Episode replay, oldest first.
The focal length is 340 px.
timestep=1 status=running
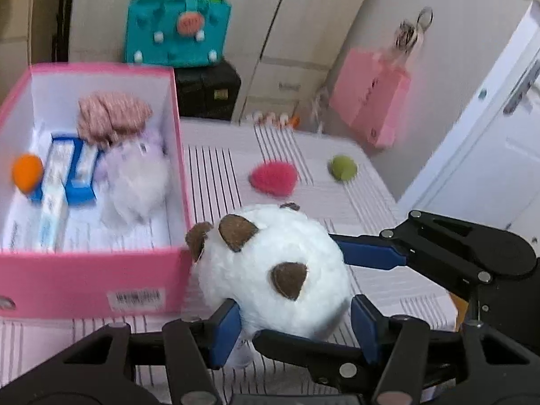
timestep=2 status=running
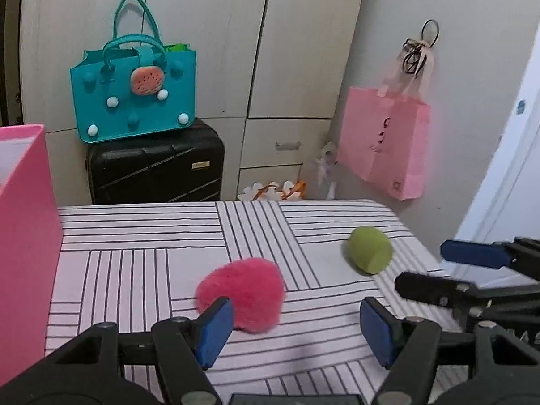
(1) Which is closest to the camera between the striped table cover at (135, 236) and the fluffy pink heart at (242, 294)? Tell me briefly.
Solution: Closer: the fluffy pink heart
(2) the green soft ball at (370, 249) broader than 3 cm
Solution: yes
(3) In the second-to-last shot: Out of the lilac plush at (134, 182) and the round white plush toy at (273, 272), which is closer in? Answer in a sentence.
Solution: It looks like the round white plush toy is nearer.
